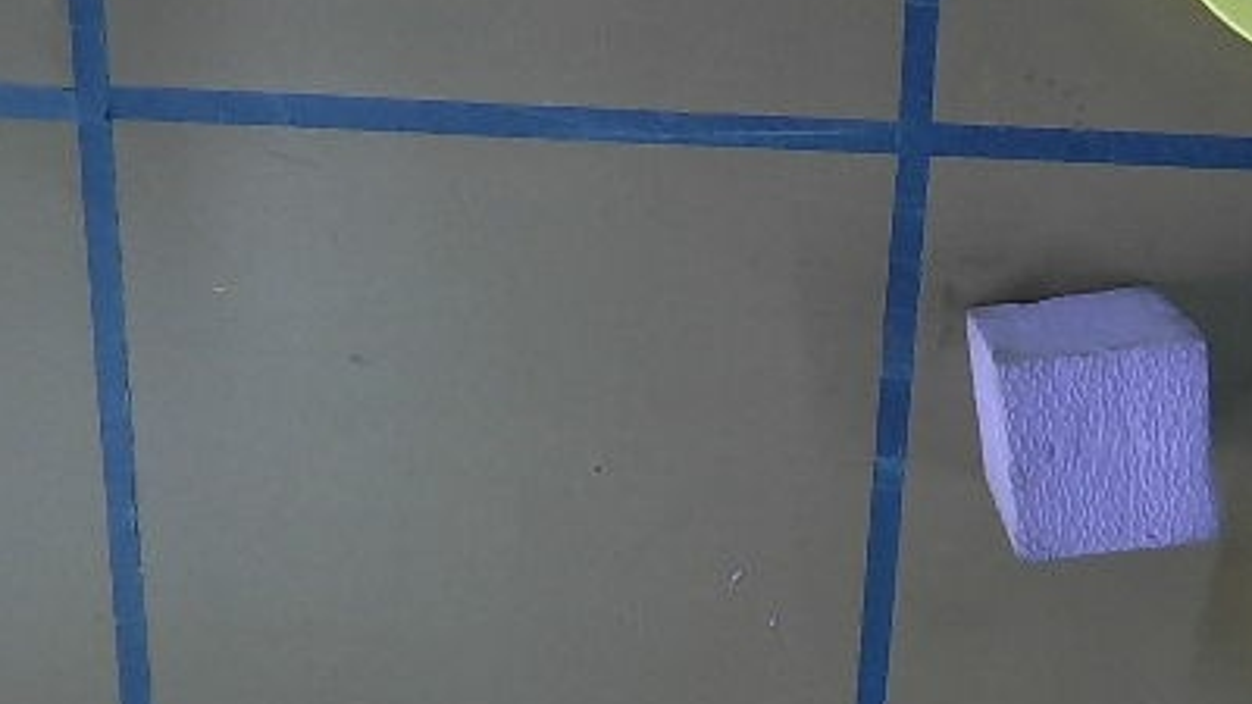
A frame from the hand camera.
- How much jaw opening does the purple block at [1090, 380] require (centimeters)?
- Approximately 6.1 centimeters.
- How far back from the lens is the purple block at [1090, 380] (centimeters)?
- The depth is 39.3 centimeters.
